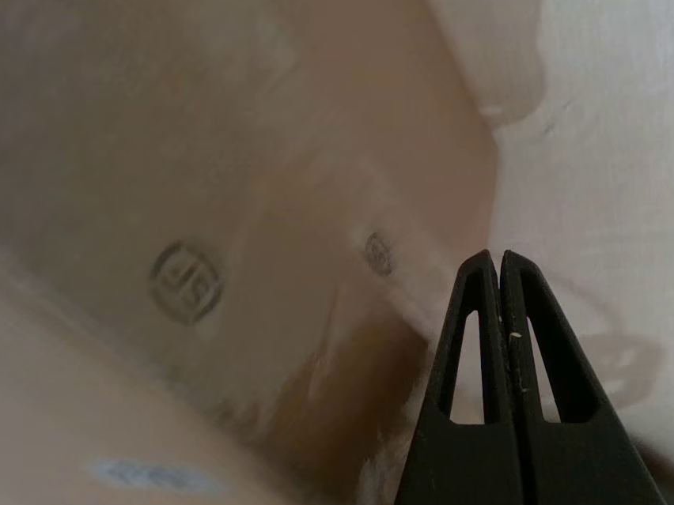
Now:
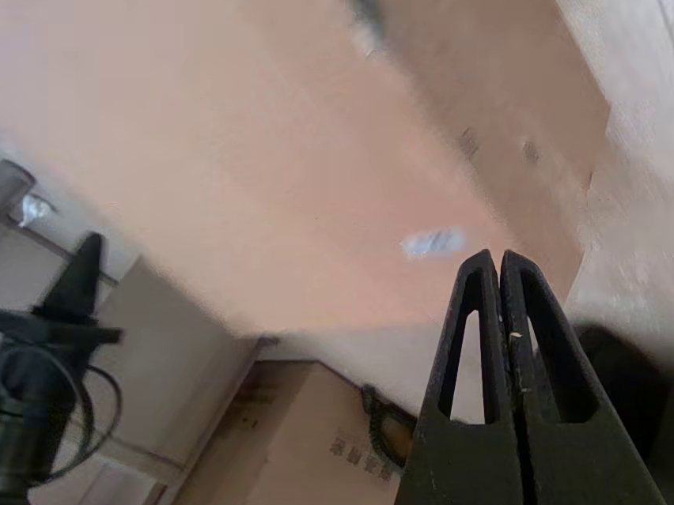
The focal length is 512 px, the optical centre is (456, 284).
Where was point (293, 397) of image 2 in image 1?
out of view
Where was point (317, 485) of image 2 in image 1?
out of view
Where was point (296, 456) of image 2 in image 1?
out of view
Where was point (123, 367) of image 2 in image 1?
out of view
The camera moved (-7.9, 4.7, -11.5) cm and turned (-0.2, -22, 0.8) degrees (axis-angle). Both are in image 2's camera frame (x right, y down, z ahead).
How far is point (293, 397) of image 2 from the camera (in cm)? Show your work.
In image 1: out of view, so can't triangulate
Estimated depth: about 102.5 cm
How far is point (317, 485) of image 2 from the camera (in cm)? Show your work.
In image 1: out of view, so can't triangulate
Estimated depth: about 103.0 cm
